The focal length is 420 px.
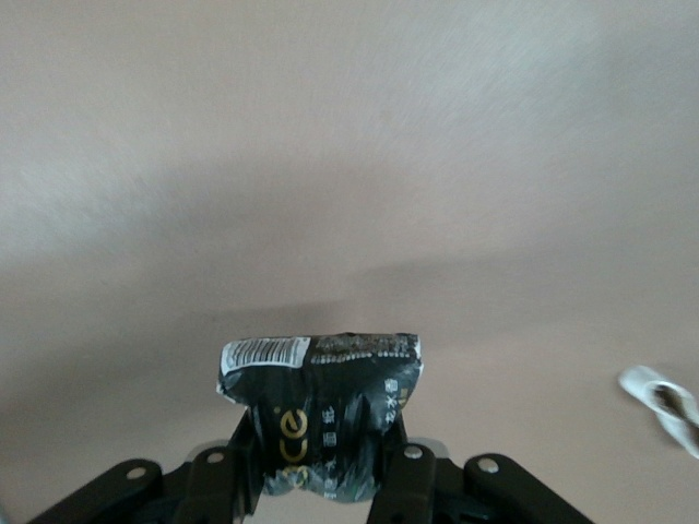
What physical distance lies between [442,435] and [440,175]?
0.500ft

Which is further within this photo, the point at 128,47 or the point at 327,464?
the point at 128,47

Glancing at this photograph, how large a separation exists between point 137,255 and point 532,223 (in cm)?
20.4

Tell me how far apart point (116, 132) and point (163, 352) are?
0.117m

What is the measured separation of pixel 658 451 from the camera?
0.837ft

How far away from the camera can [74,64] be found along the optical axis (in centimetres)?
19.2

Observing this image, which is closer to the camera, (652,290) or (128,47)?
(128,47)

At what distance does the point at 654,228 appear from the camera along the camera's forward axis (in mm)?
215

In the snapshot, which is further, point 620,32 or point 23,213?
point 23,213

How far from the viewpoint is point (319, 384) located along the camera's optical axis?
0.398 feet

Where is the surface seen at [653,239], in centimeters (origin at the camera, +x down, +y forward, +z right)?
(-1.2, 21.7, 15.6)

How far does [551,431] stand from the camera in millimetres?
251

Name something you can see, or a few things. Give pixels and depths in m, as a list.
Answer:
- black printed foil packet (323, 420): 0.121 m

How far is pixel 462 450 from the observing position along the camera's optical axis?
254 millimetres

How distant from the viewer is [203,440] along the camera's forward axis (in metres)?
0.251

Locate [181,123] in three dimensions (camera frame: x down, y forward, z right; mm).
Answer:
(-67, 200, -81)

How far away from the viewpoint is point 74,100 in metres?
0.197

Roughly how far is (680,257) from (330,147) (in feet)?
0.627
